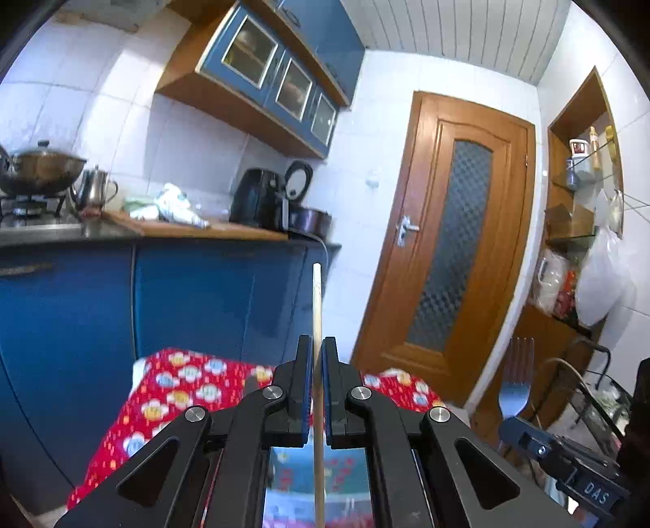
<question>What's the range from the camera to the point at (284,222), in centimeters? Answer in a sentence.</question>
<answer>Along the camera's viewing axis, the point at (284,222) is 113.0 centimeters out.</answer>
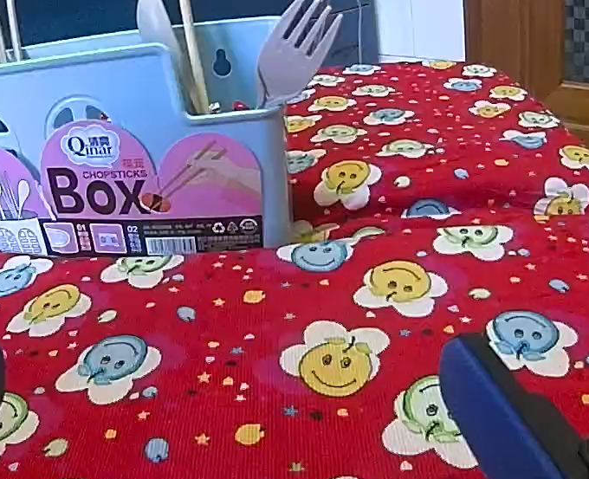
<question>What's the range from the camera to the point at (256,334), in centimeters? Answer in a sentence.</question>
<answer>Along the camera's viewing axis, the point at (256,334) is 20.7 centimeters out.</answer>
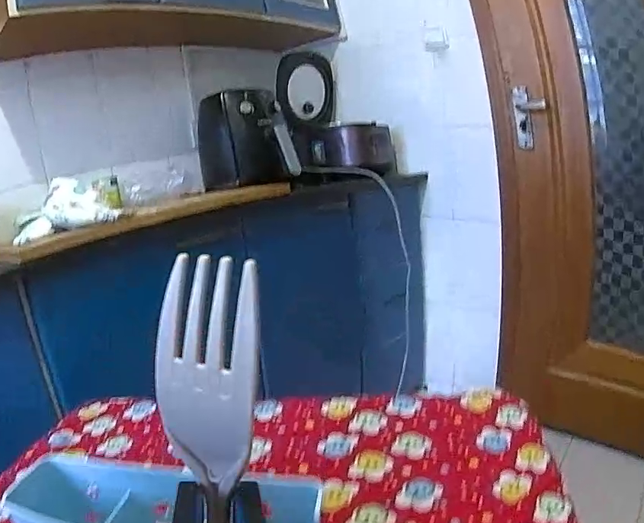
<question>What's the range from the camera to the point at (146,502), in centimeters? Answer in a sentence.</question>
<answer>Along the camera's viewing axis, the point at (146,502) is 25.1 centimeters out.</answer>
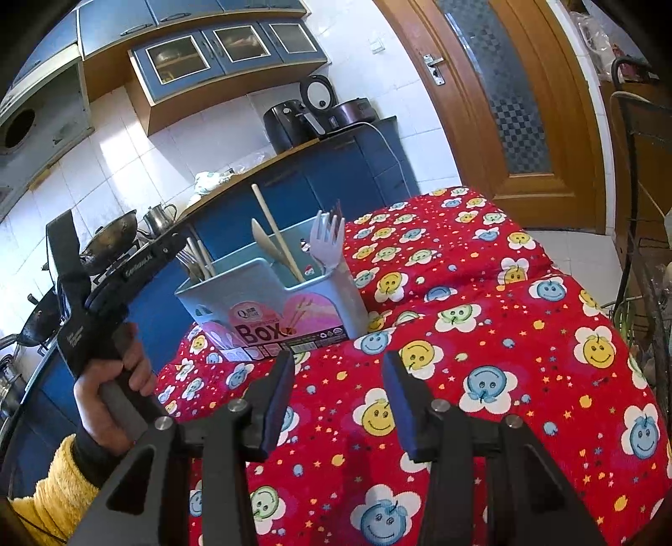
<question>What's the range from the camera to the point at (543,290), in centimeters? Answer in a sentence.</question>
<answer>Along the camera's viewing axis, the point at (543,290) is 16.4 centimeters out.</answer>
